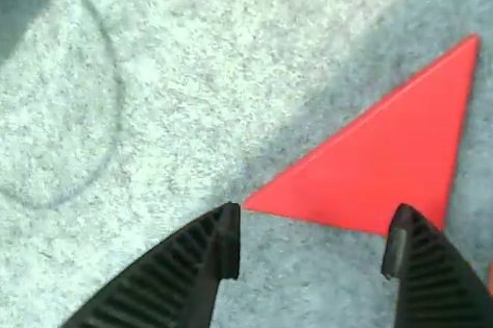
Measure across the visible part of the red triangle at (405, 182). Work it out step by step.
True span ≈ 4.6 cm
Edges: (357, 117), (437, 226)
Span in the image = √((437 − 357)² + (226 − 117)²) = 135 px
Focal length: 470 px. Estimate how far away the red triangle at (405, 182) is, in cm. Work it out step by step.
Depth = focal length × true span / span in the image = 470 × 4.6 / 135 = 16.0 cm
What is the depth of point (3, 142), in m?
0.201
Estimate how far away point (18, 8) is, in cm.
18.2
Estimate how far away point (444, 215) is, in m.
0.160
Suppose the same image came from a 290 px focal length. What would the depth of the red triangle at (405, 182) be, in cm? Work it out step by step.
Depth = focal length × true span / span in the image = 290 × 4.6 / 135 = 9.9 cm
